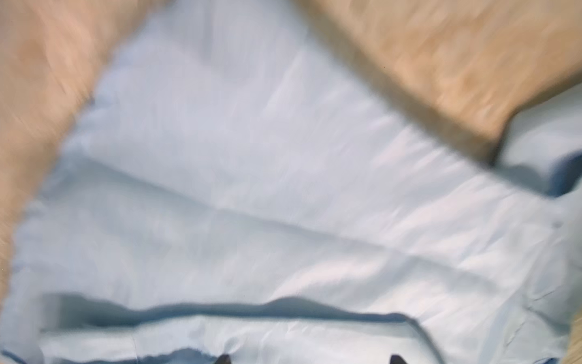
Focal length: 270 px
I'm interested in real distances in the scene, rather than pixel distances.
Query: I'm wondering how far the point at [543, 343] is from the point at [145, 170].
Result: 55.9 centimetres
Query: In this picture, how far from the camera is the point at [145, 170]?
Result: 19.4 centimetres
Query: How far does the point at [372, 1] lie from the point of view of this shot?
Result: 19.7 centimetres
